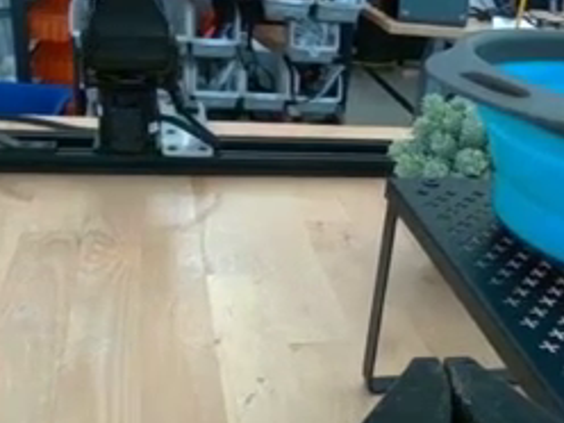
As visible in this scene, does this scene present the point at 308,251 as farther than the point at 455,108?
Yes

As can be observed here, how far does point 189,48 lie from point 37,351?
196.0 centimetres

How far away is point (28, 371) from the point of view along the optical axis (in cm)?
44.9

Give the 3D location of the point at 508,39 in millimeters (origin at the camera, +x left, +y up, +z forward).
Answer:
(-115, 87, 367)

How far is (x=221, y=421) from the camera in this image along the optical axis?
16.30 inches

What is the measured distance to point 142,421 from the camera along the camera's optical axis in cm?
41.1

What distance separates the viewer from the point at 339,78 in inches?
96.82

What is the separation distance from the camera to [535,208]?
294 millimetres

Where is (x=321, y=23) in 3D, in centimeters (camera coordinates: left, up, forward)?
(-13.4, 59.0, 236.0)

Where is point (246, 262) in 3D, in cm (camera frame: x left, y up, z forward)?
(2.6, -4.2, 59.6)

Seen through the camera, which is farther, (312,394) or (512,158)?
(312,394)

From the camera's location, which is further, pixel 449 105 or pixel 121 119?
pixel 121 119

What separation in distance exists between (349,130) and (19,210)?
0.41 meters

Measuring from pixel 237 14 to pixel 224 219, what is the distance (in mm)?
1817

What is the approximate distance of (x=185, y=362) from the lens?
46.4cm

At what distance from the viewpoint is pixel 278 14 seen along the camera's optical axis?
92.22 inches

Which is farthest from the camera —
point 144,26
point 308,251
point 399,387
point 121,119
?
point 121,119

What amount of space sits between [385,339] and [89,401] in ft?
0.64

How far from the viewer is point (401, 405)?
0.08m

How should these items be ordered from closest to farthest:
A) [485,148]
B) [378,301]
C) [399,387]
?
1. [399,387]
2. [378,301]
3. [485,148]

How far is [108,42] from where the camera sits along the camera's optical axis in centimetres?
68.5

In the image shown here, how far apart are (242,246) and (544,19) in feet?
7.66

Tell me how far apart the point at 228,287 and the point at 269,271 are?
0.04m
